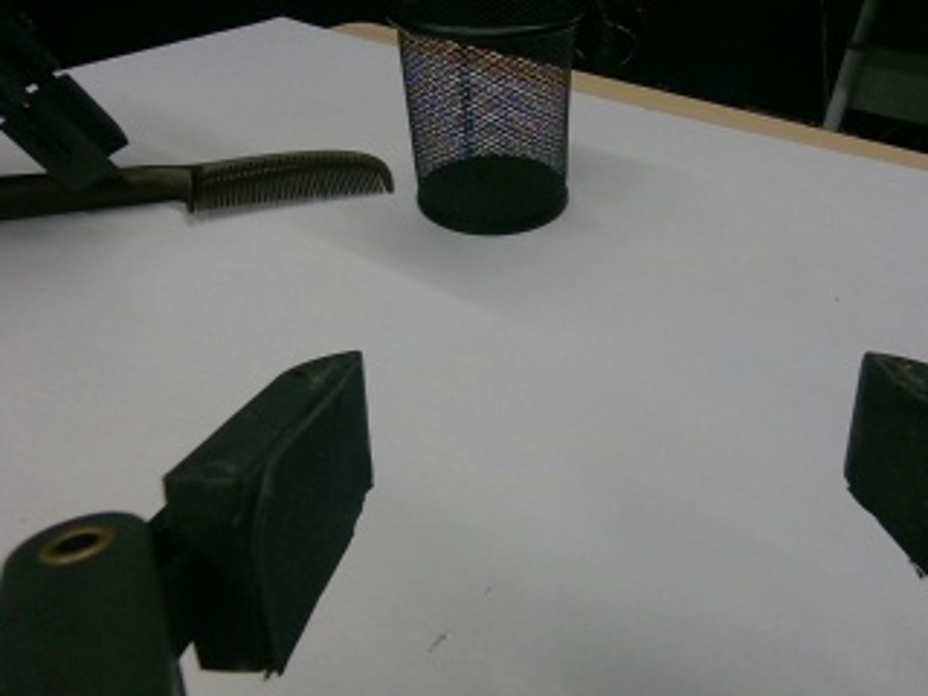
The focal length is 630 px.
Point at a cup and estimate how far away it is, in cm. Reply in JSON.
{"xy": [488, 50], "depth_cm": 26.2}
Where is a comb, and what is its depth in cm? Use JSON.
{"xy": [291, 178], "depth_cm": 35.2}
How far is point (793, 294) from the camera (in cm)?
29.0
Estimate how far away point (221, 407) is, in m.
0.229
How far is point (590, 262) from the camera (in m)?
0.306
